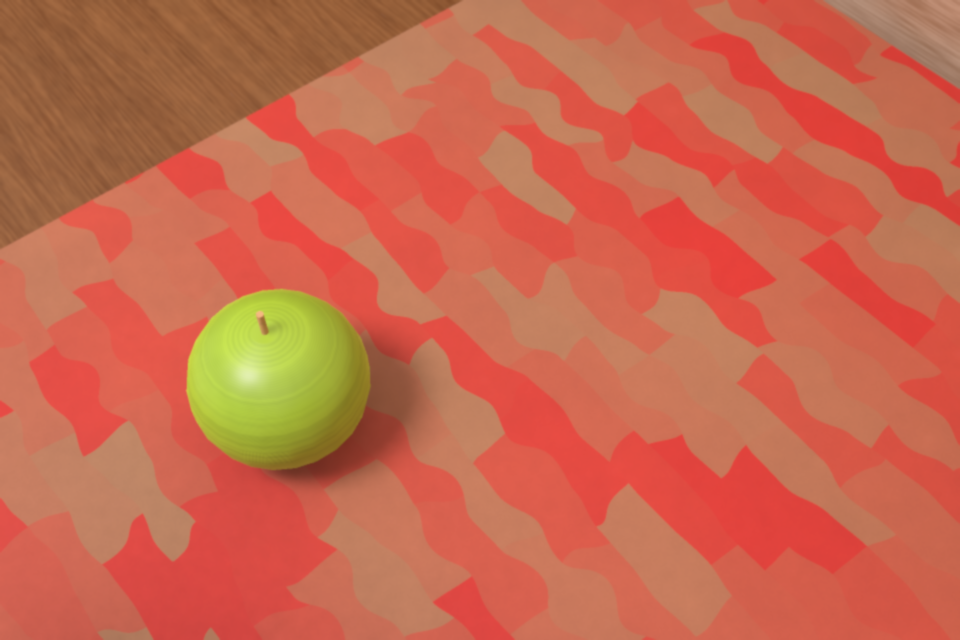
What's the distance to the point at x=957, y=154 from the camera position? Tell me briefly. 488 millimeters or so.
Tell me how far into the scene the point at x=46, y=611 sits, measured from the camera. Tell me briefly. Approximately 376 millimeters.
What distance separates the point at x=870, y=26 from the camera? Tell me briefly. Somewhere near 551 millimeters.
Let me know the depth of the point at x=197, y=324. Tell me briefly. 443 millimeters or so.
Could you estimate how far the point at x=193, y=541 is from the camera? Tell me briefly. Somewhere near 390 millimeters.
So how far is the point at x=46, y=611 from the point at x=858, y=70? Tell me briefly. 412 millimeters or so.
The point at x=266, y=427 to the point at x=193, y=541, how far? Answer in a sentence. I get 57 millimeters.
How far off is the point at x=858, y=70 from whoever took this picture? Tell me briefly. About 520 millimeters from the camera.
